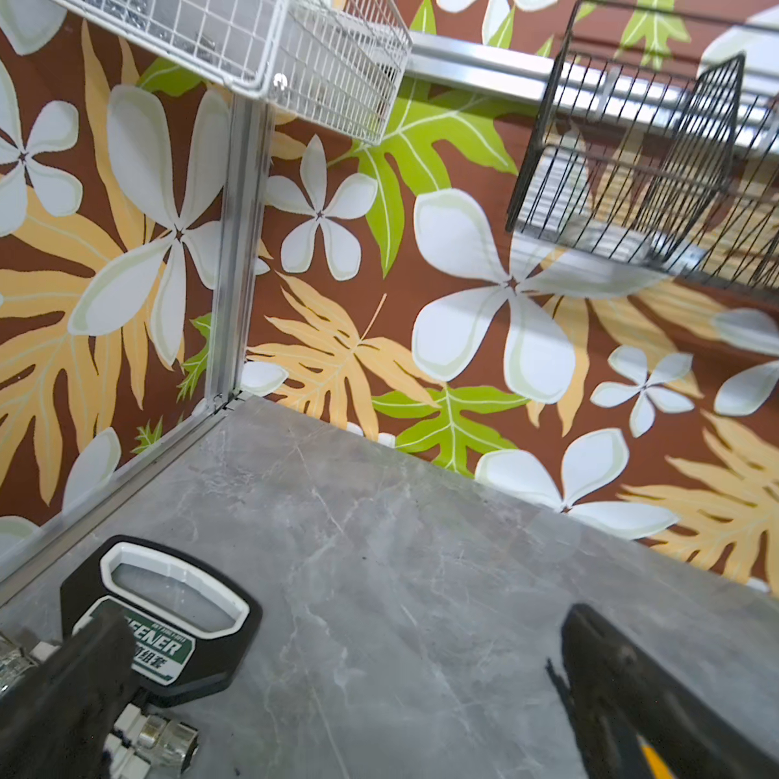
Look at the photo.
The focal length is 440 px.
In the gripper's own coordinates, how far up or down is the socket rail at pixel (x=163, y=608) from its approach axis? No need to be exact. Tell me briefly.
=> Move the gripper 174 millimetres down.
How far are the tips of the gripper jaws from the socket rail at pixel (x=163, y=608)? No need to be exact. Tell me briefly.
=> About 255 millimetres.
